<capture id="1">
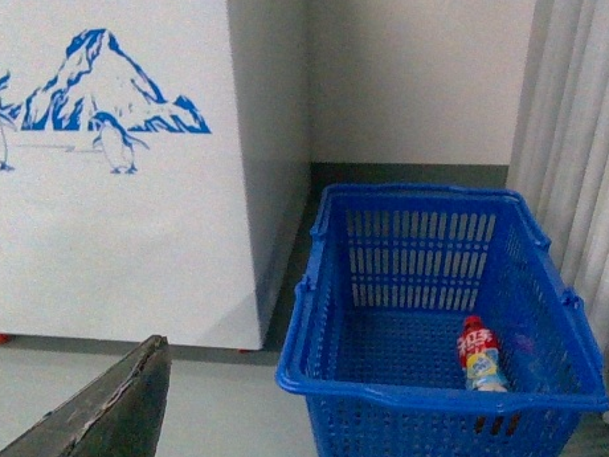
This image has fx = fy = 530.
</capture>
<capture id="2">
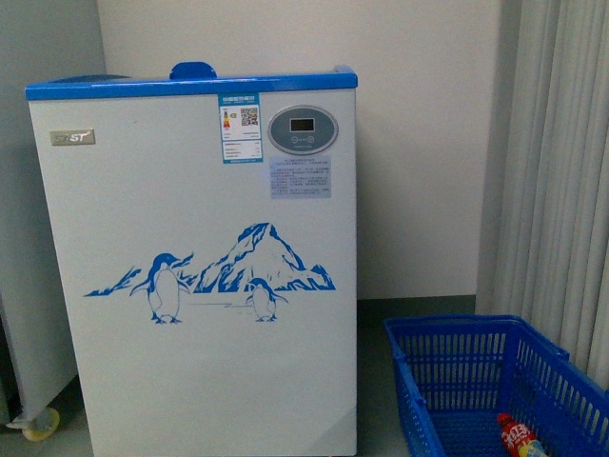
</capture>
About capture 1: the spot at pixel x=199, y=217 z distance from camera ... 68.7 cm
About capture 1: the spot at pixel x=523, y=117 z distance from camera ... 101.3 cm
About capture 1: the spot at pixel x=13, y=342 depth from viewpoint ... 88.6 cm
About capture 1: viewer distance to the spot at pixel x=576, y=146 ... 80.0 cm
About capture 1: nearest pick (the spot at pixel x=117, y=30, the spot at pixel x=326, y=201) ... The spot at pixel x=117, y=30
